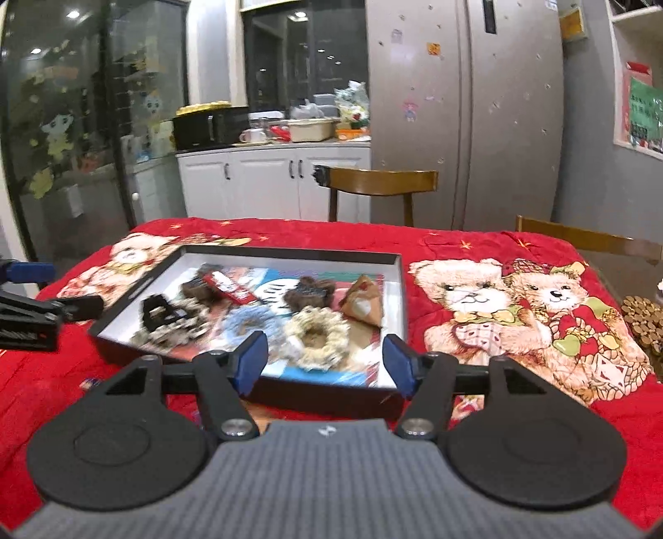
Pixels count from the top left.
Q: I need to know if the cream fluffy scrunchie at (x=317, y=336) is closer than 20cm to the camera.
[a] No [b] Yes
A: [a]
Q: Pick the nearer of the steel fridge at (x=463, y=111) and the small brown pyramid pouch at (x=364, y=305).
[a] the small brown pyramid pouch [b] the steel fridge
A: [a]
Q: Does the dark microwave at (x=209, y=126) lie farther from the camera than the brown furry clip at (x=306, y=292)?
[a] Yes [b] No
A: [a]
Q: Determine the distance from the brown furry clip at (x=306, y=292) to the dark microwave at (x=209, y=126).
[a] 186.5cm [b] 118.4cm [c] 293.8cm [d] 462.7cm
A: [a]
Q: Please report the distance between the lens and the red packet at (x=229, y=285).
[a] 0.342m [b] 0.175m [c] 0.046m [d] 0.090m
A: [a]
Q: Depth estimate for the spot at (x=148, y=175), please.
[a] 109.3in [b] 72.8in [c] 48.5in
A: [b]
